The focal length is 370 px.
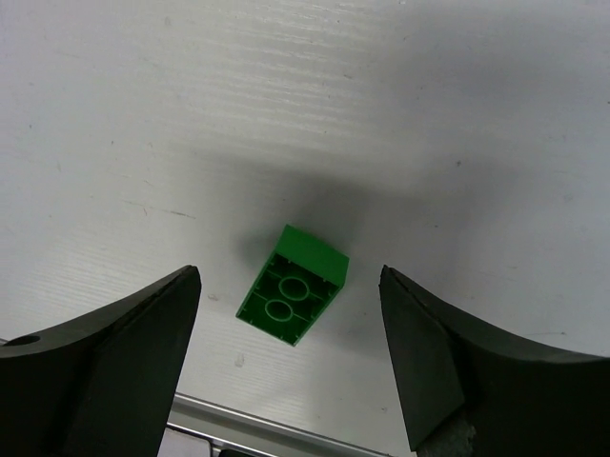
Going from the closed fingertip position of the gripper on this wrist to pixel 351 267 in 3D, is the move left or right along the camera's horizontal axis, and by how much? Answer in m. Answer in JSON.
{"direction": "right", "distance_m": 0.027}

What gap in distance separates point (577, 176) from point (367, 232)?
7.8 centimetres

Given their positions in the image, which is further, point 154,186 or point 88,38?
point 154,186

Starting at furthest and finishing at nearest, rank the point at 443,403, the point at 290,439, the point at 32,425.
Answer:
the point at 290,439 > the point at 443,403 > the point at 32,425

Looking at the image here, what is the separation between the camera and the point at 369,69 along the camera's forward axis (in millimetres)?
126

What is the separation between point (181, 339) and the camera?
0.421ft

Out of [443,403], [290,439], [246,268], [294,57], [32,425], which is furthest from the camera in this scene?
[290,439]

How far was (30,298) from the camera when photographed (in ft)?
0.797

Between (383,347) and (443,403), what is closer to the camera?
(443,403)

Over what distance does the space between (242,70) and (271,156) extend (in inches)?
1.32

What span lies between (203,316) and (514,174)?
6.73 inches

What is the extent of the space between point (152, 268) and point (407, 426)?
0.491ft

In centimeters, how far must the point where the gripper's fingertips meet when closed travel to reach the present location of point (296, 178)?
4.0

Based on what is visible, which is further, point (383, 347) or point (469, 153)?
point (383, 347)

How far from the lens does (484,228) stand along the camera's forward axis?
0.148 m

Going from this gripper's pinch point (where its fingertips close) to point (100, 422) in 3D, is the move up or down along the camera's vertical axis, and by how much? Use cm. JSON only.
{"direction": "down", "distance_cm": 2.3}

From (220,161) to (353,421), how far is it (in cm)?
18.6

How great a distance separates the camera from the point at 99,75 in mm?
147

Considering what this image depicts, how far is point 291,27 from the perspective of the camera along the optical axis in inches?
4.86

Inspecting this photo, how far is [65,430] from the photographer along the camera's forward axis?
0.068 metres

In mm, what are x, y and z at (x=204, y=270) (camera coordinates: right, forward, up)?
(-53, 194, -19)

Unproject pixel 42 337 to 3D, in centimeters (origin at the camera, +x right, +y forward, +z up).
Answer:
(-5.6, 7.8, -2.2)

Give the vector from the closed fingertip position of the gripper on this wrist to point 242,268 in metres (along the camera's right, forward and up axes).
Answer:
(-0.025, 0.038, -0.001)

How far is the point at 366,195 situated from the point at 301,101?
4.5 cm

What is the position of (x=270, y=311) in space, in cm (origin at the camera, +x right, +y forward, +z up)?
(-1.6, 16.9, -3.5)

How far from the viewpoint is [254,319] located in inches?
6.84

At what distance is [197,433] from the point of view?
28.8 cm
